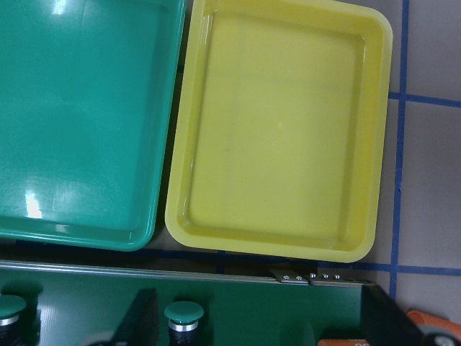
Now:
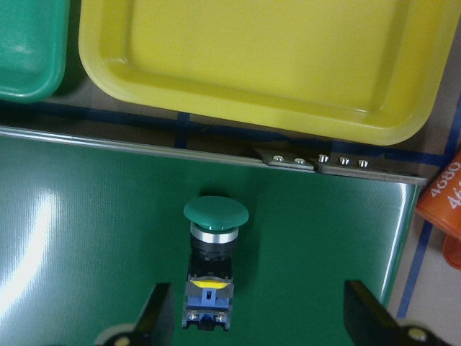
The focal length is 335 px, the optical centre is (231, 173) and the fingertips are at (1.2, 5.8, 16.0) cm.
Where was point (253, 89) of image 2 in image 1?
[265, 231]
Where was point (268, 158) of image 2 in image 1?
[280, 277]
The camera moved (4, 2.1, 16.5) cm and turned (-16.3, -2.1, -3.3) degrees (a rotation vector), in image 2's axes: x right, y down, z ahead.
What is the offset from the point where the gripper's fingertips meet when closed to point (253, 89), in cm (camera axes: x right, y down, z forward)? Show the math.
Match in image 1: (265, 231)
Lens distortion: small
Without the rotation = (265, 231) rotated by (16.3, 2.1, 3.3) degrees = (277, 137)
Shift in y = 137 - 89 = 48 px
Pixels from centre = 137 - 173 = -36 px
Depth = (focal length * move down - pixels from centre * move ahead) / shift = (335 * 2.1 - (-36) * 16.5) / 48 = (703.5 - (-594)) / 48 = 1297.5 / 48 = 27.0 cm
Right of the camera = (x - centre x) * depth / focal length = (253 - 231) * 27.0 / 335 = 1.8 cm
Down from the camera = (y - centre y) * depth / focal length = (89 - 173) * 27.0 / 335 = -6.8 cm
From the fingertips = (right, down, depth) - fingertips = (1.8, -6.8, 27.0) - (1.2, 5.8, 16.0) = (0.6, -12.6, 11.0) cm
Is that point where the fingertips would close? no
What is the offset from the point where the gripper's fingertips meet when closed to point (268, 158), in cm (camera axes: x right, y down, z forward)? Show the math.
Match in image 1: (280, 277)
Lens distortion: small
Without the rotation = (280, 277) rotated by (16.3, 2.1, 3.3) degrees = (287, 182)
Shift in y = 182 - 158 = 24 px
Pixels from centre = 182 - 173 = 9 px
Depth = (focal length * move down - pixels from centre * move ahead) / shift = (335 * 2.1 - 9 * 16.5) / 24 = (703.5 - 148.5) / 24 = 555 / 24 = 23.1 cm
Right of the camera = (x - centre x) * depth / focal length = (268 - 231) * 23.1 / 335 = 2.6 cm
Down from the camera = (y - centre y) * depth / focal length = (158 - 173) * 23.1 / 335 = -1.0 cm
From the fingertips = (right, down, depth) - fingertips = (2.6, -1.0, 23.1) - (1.2, 5.8, 16.0) = (1.4, -6.8, 7.1) cm
Is that point where the fingertips would close? no
